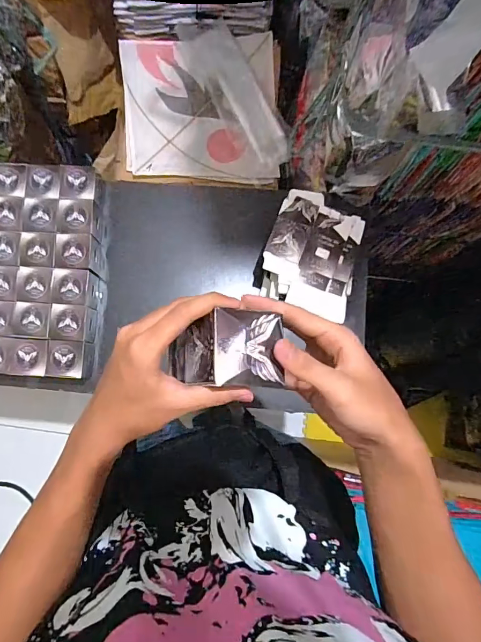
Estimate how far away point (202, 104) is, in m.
0.870
